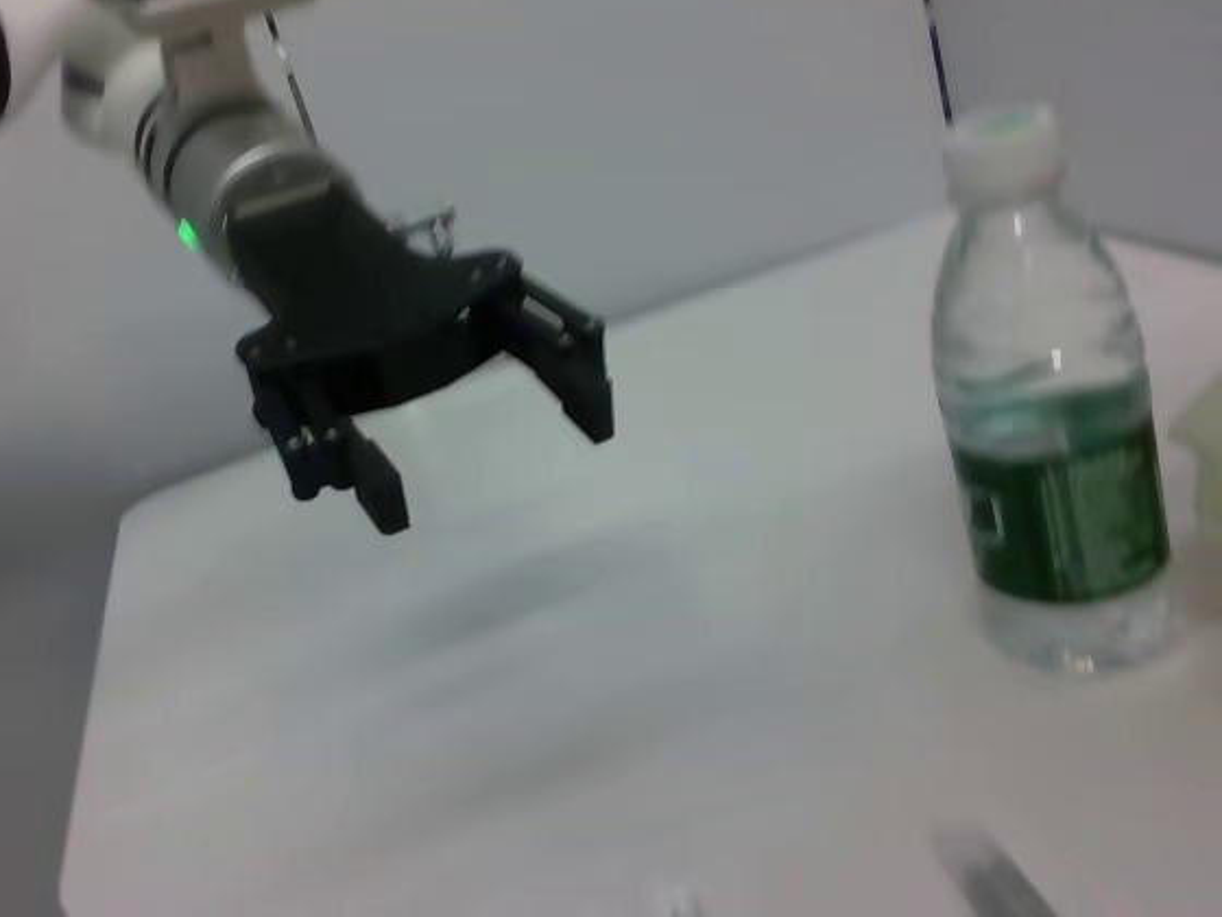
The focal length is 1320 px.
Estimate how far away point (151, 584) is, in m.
0.703
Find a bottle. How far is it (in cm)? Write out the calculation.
Pixel: (1035, 328)
Edges: (999, 110), (1088, 672)
Apparent span = sqrt((1088 - 999)^2 + (672 - 110)^2) = 569 px
True span ≈ 17.8 cm
Depth = focal length * true span / apparent span = 1320 * 17.8 / 569 = 41.3 cm
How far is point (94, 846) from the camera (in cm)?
49.2
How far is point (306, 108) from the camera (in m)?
0.805
